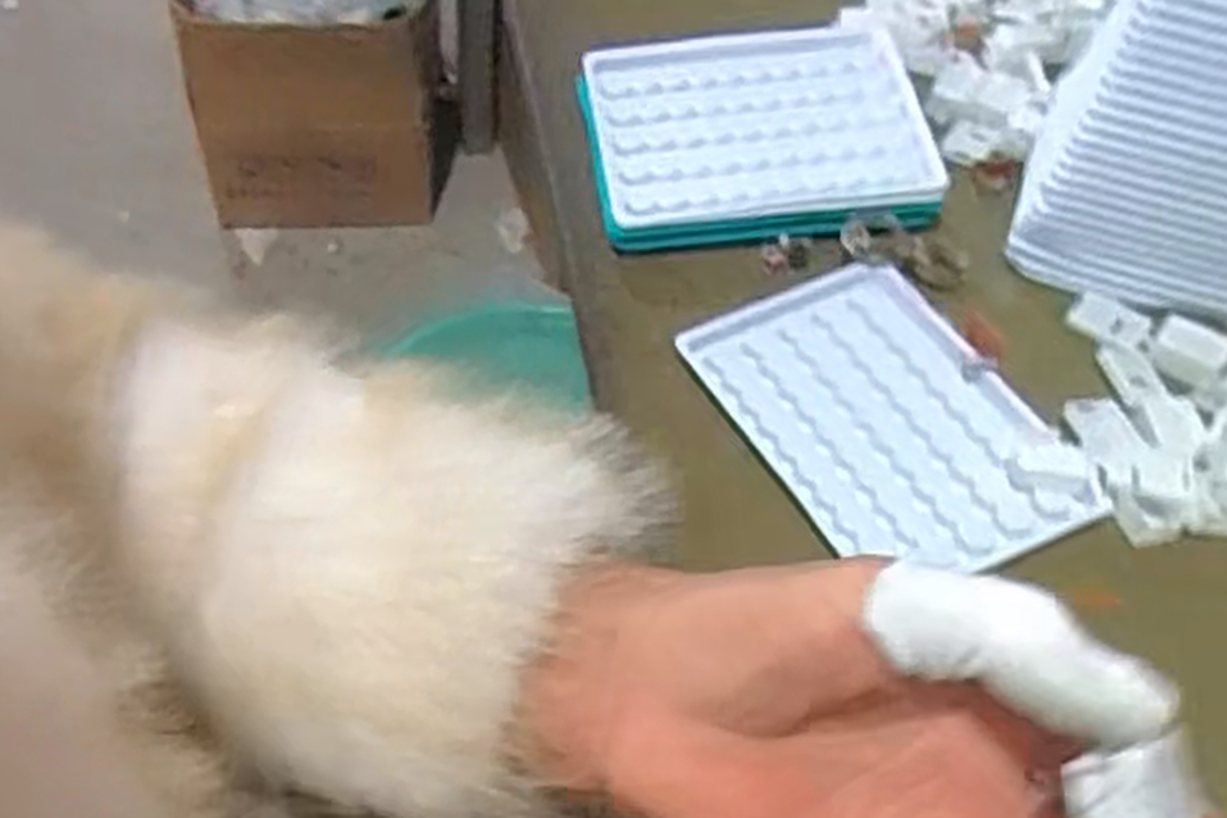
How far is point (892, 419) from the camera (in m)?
0.42
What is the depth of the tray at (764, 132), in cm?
48.2
